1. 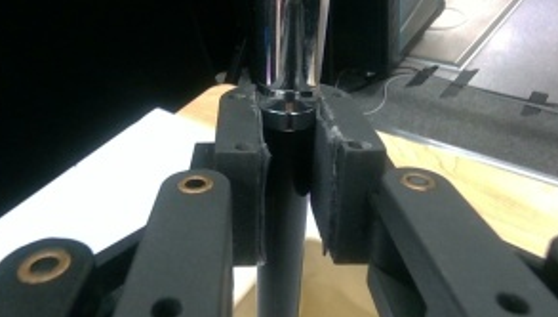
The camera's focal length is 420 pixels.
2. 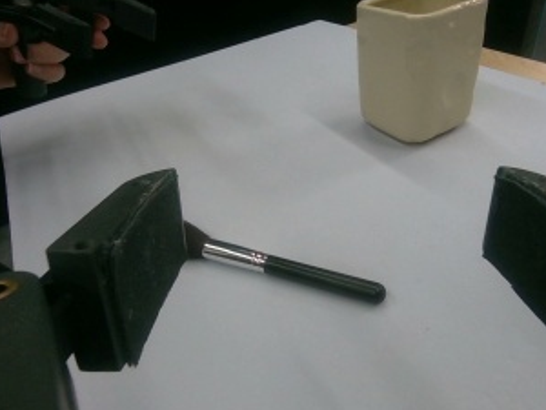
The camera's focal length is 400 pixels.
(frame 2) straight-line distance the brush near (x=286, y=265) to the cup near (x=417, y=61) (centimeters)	17.9
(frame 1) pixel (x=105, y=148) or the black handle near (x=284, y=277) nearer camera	black handle near (x=284, y=277)
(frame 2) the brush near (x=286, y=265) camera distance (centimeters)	24.0
